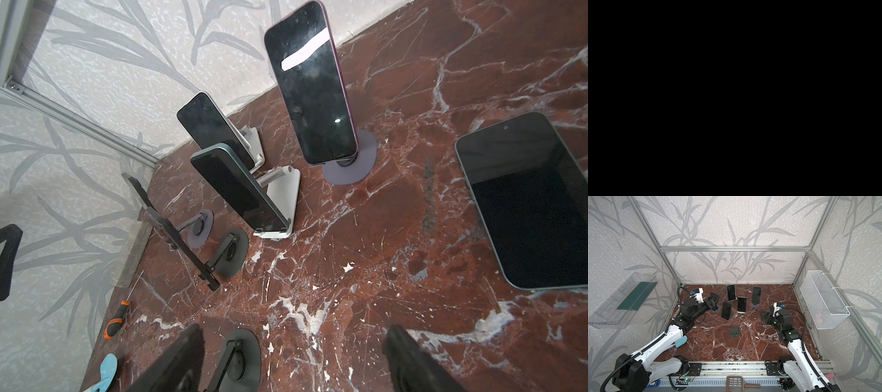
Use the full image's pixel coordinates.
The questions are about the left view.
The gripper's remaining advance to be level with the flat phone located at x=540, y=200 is 11.2 cm.
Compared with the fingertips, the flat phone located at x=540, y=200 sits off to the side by 21.5 cm to the right.
